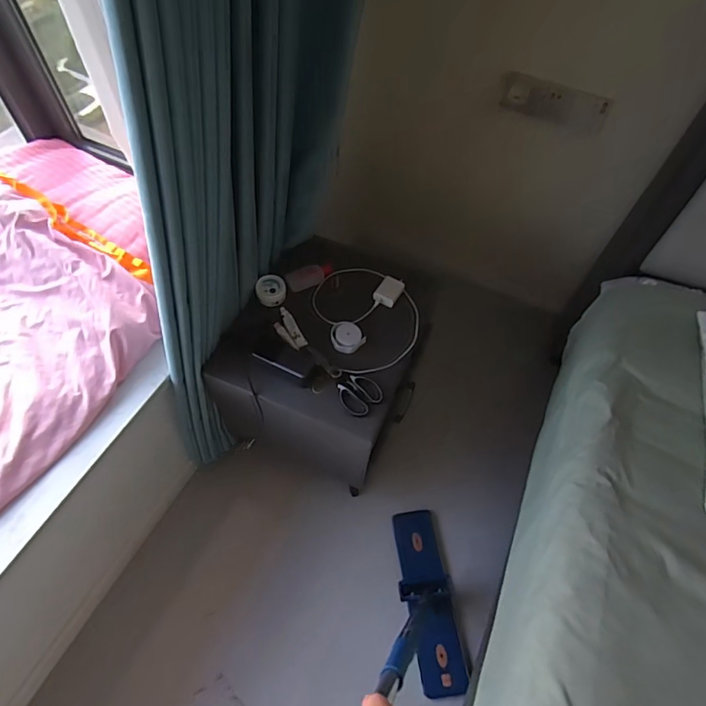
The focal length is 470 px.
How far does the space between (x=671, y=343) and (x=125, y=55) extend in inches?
42.02

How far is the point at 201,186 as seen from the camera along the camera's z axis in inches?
26.44

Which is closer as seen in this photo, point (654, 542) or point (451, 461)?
point (654, 542)

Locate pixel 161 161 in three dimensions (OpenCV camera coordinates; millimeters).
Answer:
(-245, -245, 595)

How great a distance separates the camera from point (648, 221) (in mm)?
1020

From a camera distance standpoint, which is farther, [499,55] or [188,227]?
[499,55]

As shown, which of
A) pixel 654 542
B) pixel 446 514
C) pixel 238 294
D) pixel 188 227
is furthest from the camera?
pixel 446 514

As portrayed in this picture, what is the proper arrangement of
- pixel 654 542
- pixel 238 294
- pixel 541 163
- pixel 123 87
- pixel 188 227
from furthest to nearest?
1. pixel 541 163
2. pixel 238 294
3. pixel 654 542
4. pixel 188 227
5. pixel 123 87

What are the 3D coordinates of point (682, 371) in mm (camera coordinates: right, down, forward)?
(670, 38, 947)

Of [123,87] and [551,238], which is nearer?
[123,87]

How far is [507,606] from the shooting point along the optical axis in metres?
0.894

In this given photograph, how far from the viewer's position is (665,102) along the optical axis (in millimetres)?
1029

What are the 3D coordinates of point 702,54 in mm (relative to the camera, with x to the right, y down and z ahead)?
(703, -600, 939)

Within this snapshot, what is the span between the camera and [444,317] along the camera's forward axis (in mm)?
1698

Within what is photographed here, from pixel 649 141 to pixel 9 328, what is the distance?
57.18 inches

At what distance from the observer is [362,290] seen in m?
1.071

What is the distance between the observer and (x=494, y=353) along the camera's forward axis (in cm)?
157.9

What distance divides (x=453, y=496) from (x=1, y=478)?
127.3 centimetres

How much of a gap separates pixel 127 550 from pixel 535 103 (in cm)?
155.5

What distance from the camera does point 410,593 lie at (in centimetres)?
109.8

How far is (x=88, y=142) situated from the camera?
4.066 ft

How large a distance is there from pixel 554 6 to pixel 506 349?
937 mm

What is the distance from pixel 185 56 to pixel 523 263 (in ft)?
3.904
